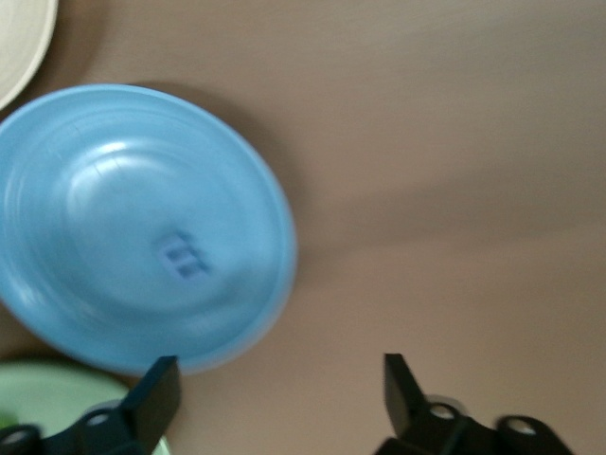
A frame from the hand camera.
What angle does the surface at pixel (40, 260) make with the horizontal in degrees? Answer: 23°
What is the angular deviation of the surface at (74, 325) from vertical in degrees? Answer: 51°
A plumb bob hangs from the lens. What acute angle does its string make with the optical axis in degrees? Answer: 22°
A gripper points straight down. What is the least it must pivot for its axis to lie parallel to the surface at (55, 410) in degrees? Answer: 87°
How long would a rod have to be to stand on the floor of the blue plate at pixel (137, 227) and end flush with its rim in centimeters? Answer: 2.2 cm
